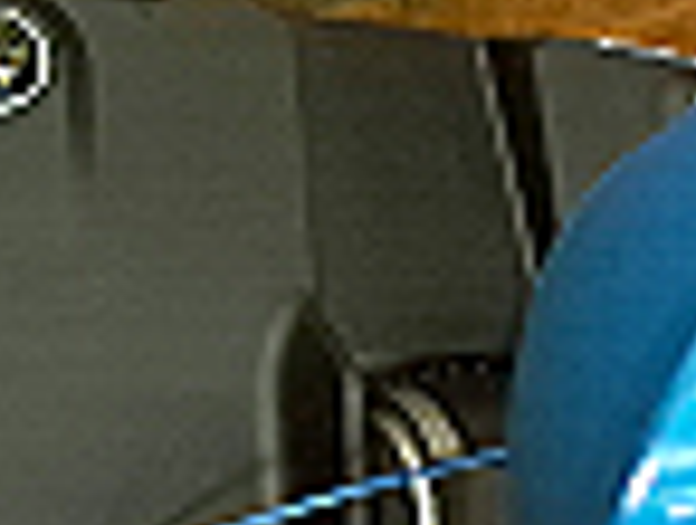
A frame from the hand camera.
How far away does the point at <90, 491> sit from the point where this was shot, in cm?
Around 43.7 centimetres.

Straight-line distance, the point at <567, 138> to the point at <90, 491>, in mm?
Close to 394 millimetres.

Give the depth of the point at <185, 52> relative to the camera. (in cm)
About 49.8 centimetres.

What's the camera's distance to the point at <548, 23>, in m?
Looks like 1.001 metres.

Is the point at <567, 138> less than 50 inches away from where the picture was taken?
yes

